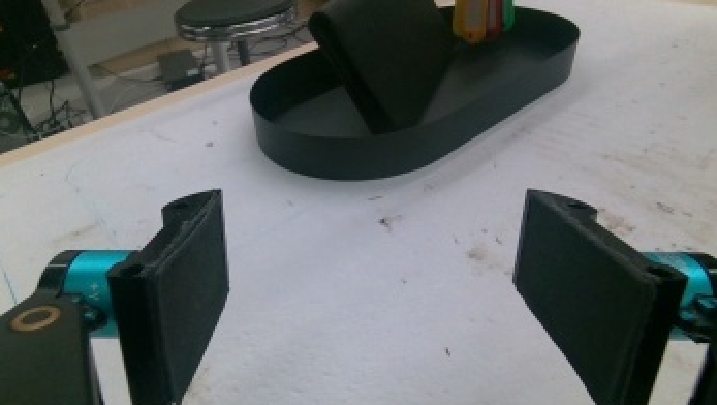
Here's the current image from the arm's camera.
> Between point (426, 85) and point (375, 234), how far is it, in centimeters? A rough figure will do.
17 centimeters.
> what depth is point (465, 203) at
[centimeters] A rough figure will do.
25 centimeters.
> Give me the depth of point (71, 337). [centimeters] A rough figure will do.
6 centimeters.
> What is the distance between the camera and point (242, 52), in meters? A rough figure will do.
1.19 meters.
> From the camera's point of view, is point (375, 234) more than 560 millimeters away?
No.
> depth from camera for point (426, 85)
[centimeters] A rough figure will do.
35 centimeters.
